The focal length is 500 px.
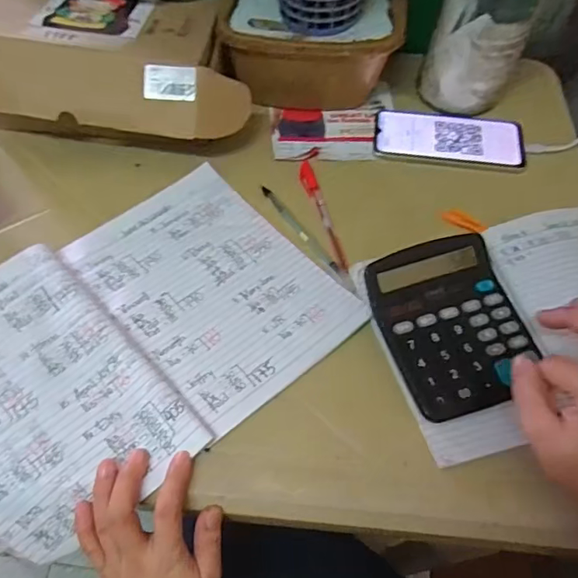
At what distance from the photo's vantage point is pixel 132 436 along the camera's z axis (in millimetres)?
380

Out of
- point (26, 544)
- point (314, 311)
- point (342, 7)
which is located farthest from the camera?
point (342, 7)

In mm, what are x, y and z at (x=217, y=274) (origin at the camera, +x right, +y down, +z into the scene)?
(-69, -12, 481)

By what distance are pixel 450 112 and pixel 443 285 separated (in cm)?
26.5

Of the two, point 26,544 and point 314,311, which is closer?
point 26,544

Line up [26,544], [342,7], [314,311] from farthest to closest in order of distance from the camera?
[342,7], [314,311], [26,544]

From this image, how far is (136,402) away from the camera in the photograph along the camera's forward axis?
1.284 feet

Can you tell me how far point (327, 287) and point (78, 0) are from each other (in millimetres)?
426

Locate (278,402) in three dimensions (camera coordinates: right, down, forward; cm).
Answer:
(-1.0, 9.5, 41.3)

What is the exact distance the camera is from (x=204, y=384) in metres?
0.416

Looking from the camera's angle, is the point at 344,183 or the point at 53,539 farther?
the point at 344,183

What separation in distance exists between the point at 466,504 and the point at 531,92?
0.486 meters

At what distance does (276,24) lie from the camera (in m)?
0.559

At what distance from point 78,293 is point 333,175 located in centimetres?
30.4

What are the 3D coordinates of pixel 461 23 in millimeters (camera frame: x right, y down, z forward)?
(171, -263, 563)

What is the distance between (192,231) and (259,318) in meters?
0.121

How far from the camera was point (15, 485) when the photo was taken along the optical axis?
35.3 cm

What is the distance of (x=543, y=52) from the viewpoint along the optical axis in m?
1.584

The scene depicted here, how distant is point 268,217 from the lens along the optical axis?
0.525m

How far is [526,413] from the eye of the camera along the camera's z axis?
0.367 meters

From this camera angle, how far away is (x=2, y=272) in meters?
0.440

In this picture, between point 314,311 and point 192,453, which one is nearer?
point 192,453

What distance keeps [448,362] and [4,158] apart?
0.513 meters
